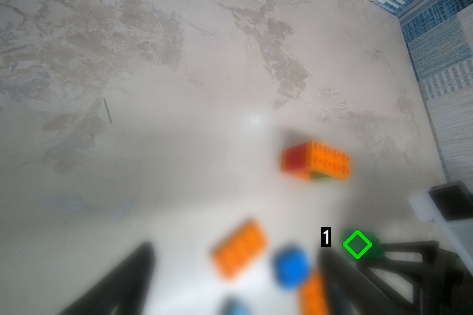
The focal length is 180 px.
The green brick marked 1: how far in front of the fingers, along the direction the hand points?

The forward offset of the green brick marked 1 from the gripper's fingertips along the gripper's pointing direction is 4.2 inches.

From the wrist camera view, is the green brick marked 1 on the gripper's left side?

no

